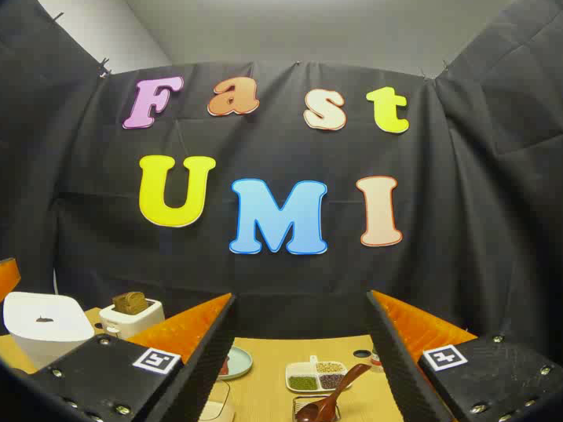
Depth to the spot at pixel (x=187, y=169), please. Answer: Approximately 94.8 cm.
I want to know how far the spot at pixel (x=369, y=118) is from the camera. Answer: 99.8 cm.
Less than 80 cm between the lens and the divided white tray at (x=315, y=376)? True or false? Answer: true
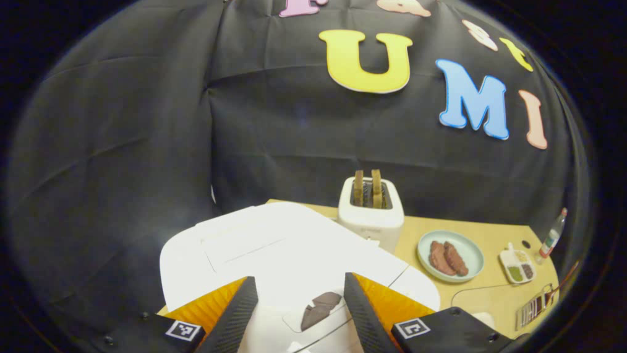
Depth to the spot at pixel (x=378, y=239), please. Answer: Approximately 34.5 cm.
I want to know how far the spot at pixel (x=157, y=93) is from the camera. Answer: 51.4 cm.
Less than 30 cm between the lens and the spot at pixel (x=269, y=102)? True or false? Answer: false
